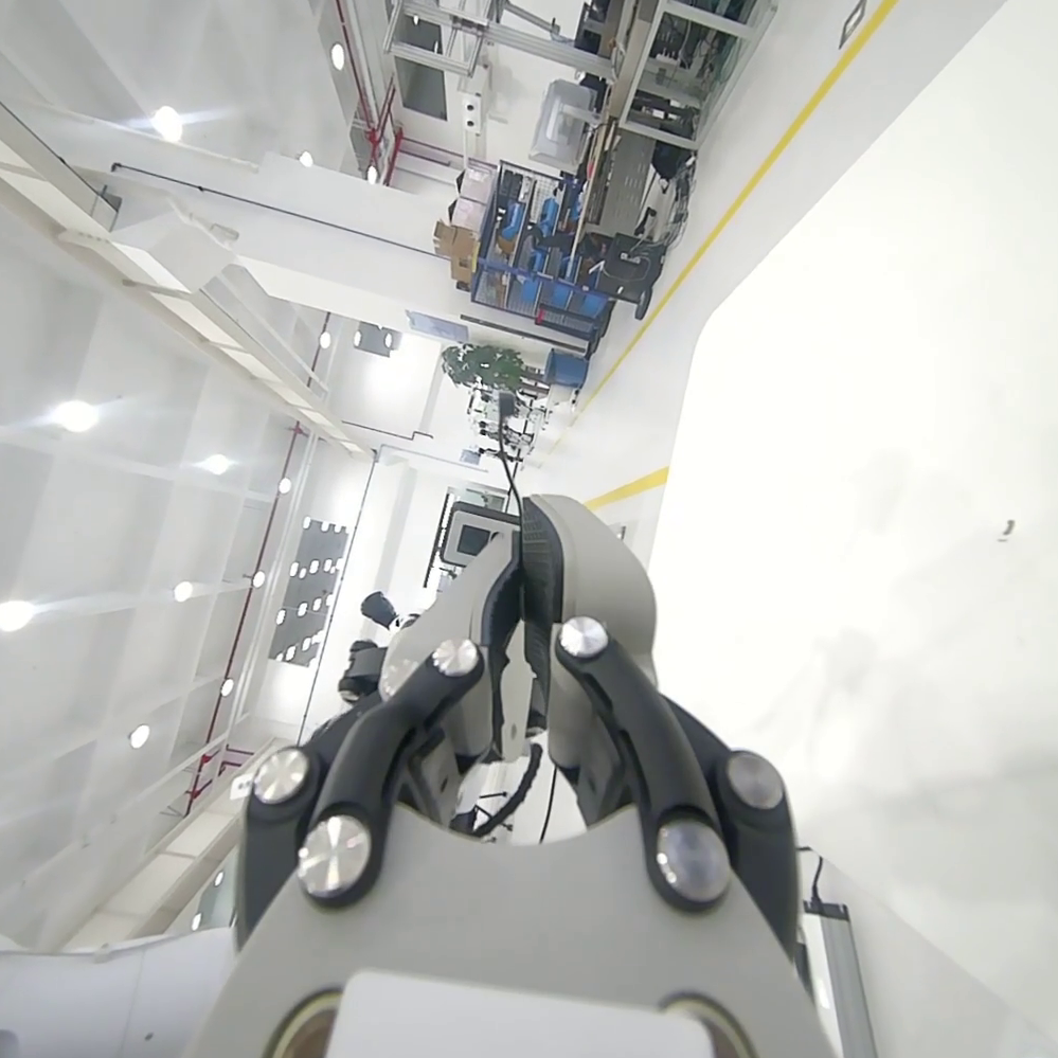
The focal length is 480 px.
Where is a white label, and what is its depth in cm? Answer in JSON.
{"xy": [412, 1046], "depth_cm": 4.4}
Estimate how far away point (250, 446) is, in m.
6.504
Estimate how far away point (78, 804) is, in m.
4.870
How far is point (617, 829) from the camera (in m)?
0.063
